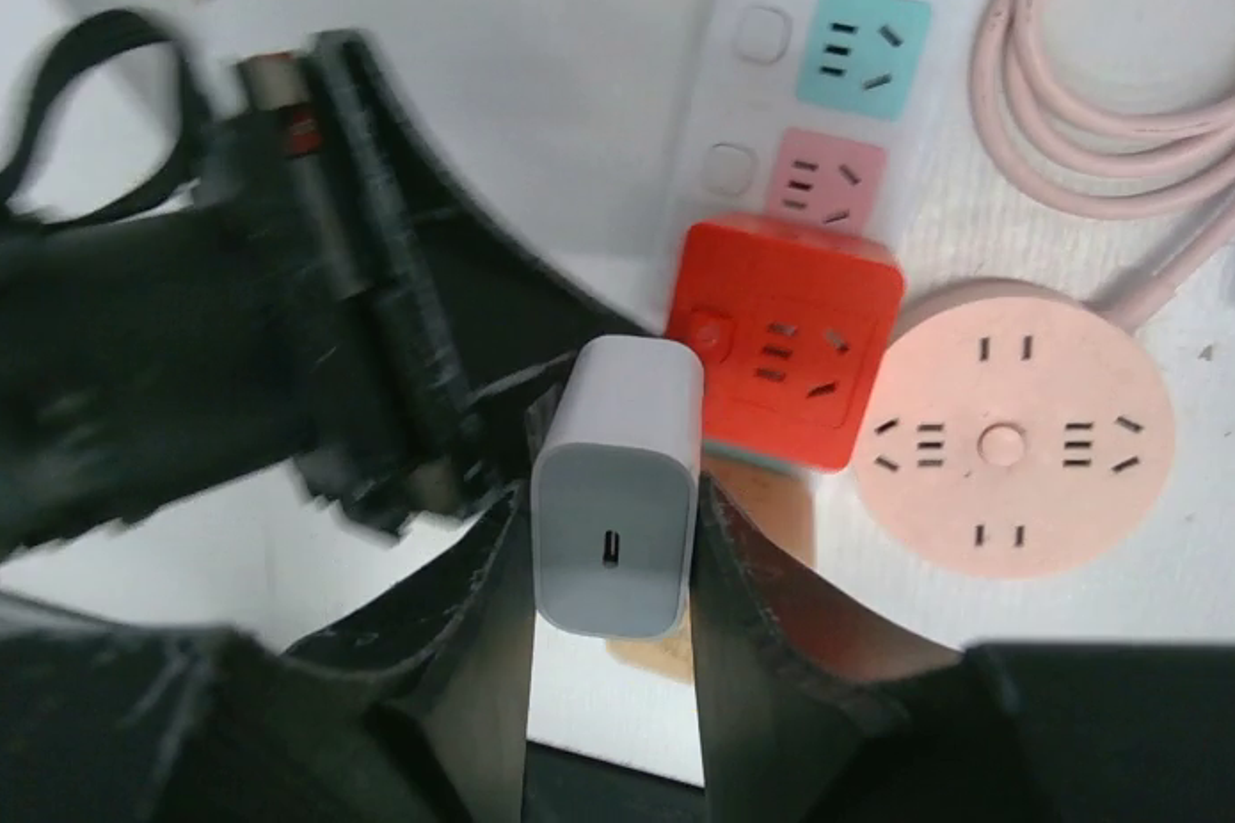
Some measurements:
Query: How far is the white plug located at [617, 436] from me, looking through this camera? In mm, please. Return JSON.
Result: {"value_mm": 125}
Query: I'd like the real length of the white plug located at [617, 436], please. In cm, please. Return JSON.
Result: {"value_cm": 5.9}
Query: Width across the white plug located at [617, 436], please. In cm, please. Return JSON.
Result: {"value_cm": 2.7}
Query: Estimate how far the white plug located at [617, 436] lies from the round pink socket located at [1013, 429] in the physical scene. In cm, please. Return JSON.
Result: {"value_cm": 18.1}
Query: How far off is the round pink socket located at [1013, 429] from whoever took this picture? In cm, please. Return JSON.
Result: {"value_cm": 25.2}
